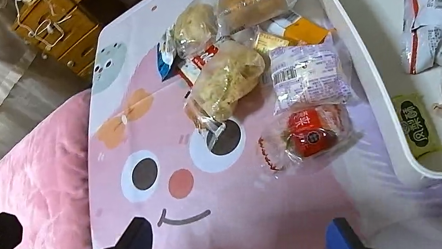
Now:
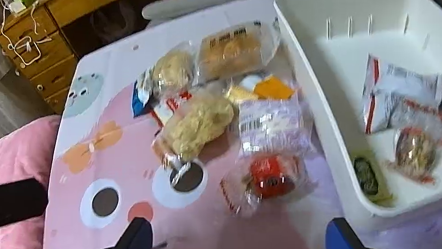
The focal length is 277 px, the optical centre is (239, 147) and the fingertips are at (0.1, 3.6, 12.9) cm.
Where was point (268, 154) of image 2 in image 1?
[306, 105]
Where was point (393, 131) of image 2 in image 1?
[441, 70]
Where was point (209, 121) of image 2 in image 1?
[239, 76]
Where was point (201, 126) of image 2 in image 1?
[230, 83]
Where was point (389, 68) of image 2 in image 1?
[428, 1]
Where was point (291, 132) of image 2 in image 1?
[328, 79]
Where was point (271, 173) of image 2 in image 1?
[310, 128]
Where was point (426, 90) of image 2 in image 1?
out of view
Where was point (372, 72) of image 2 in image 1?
[410, 5]
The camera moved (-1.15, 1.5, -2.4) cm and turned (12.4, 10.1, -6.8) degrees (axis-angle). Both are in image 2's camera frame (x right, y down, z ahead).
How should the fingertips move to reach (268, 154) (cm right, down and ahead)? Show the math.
In image 1: (306, 105)
Lens distortion: small
Without the rotation = (306, 105) rotated by (-12.4, -10.1, 6.8) degrees = (256, 171)
Shift in y = 171 − 154 = 17 px
Pixels from centre = 171 − 147 = 24 px
Depth = (focal length × move down − pixels from centre × move ahead) ÷ shift = (277 × 1.5 − 24 × (-2.4)) ÷ 17 = (415.5 − (-57.6)) ÷ 17 = 473.1 ÷ 17 = 27.8 cm
Right of the camera = (x − centre x) × depth ÷ focal length = (268 − 239) × 27.8 ÷ 277 = 2.9 cm
Down from the camera = (y − centre y) × depth ÷ focal length = (154 − 147) × 27.8 ÷ 277 = 0.7 cm
From the fingertips = (right, down, depth) − fingertips = (2.9, 0.7, 27.8) − (0.1, 3.6, 12.9) = (2.8, -2.9, 14.9) cm
Would the fingertips close on that exact spot? no
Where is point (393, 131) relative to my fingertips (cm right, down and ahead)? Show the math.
In image 1: (441, 70)
Lens distortion: too large to triangulate
Depth ≈ 29.4 cm
Right of the camera ≈ 18.6 cm
Down from the camera ≈ -1.9 cm
From the fingertips = (right, down, depth) − fingertips = (18.6, -1.9, 29.4) − (0.1, 3.6, 12.9) = (18.5, -5.5, 16.5) cm
Would the fingertips close on that exact spot? no
